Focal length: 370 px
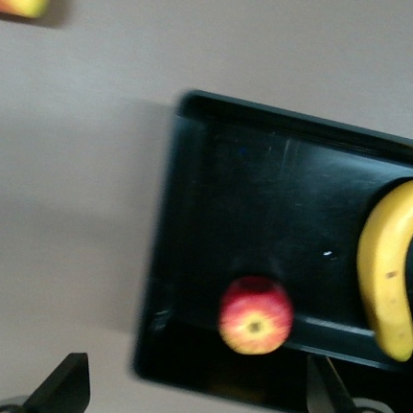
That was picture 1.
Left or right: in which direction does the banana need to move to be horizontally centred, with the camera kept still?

left

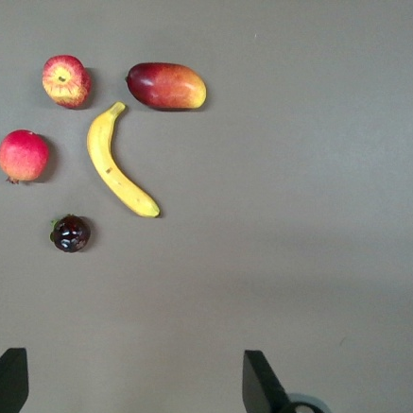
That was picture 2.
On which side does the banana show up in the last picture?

left

